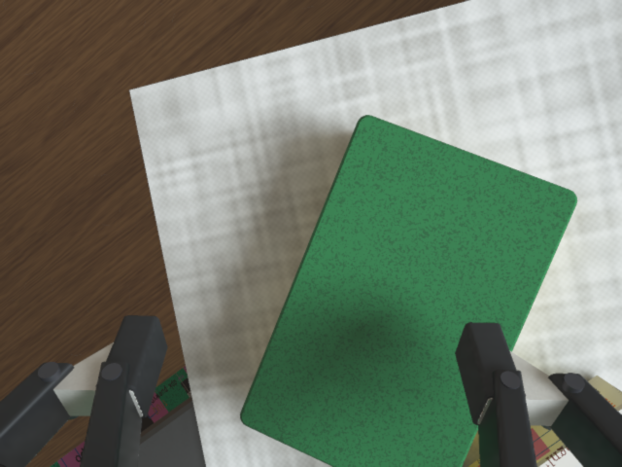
**Question:** How far back from the surface at (346, 239) is the surface at (272, 197) along the optical axis? Use mm. Format: JSON
**Answer:** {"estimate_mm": 31}

**Question:** How far back from the surface at (429, 171) is the surface at (396, 83) along the optical axis? Use mm. Format: JSON
**Answer:** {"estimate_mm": 28}

**Question:** How far back from the sponge @ (401, 300) is the surface at (279, 305) along the optical axis? Use mm. Format: JSON
**Answer:** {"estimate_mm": 33}

**Question:** What depth does the camera see the surface at (321, 441) at? Use mm. Format: JSON
**Answer:** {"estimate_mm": 155}

**Question:** is the surface at (325, 261) closer than 300 mm to the camera
Format: JSON
**Answer:** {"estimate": true}

